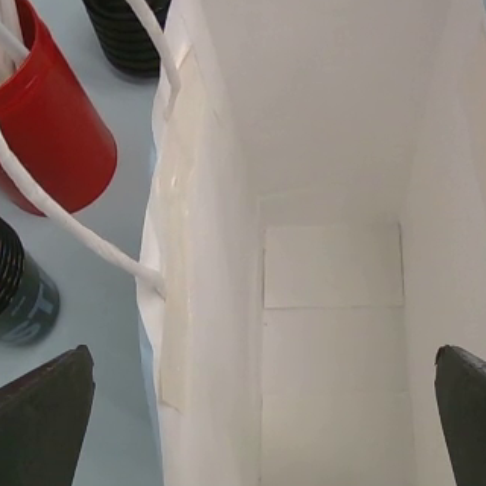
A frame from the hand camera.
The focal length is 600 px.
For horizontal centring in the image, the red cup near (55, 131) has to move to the right.
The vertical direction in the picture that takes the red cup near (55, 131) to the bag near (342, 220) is down.
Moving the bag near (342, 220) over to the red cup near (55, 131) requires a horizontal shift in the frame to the left.
